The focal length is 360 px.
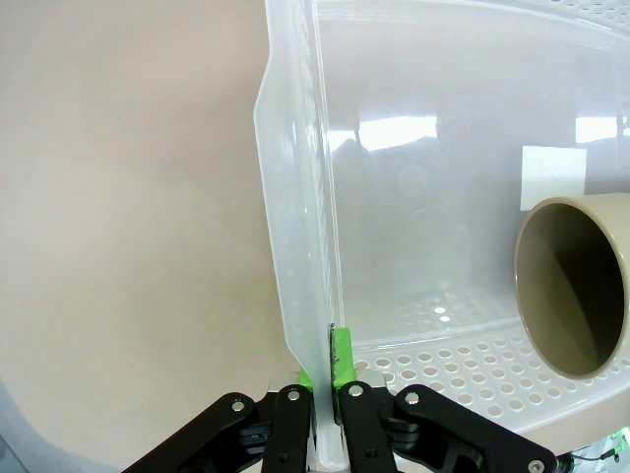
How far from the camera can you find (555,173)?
174mm

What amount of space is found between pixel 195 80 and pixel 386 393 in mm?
178

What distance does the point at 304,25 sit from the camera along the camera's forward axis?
0.15 metres

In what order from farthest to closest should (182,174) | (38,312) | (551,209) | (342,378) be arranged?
(38,312) → (182,174) → (551,209) → (342,378)

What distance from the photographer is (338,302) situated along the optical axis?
0.21 metres

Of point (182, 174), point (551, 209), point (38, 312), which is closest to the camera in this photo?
point (551, 209)

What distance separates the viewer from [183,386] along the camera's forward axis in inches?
10.07

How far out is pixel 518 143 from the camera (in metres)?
0.17

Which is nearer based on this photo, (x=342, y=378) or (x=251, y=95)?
(x=342, y=378)

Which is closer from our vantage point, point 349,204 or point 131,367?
point 349,204

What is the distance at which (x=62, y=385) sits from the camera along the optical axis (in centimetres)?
28.3

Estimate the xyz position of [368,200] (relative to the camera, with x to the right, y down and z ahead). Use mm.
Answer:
(29, -22, 188)

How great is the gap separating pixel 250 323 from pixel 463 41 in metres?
0.21

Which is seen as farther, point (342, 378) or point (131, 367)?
point (131, 367)

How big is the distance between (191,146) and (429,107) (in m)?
0.13

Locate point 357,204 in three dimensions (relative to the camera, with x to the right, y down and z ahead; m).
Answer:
(0.023, -0.020, 0.189)

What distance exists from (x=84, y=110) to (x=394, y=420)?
0.24 m

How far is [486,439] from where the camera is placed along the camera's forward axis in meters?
0.07

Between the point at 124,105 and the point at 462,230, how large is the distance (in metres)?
0.21

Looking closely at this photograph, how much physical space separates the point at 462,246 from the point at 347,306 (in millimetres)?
75

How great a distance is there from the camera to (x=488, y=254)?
0.19 m

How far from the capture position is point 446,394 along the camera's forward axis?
0.16 meters

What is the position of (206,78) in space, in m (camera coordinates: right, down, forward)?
(-0.060, -0.089, 0.176)
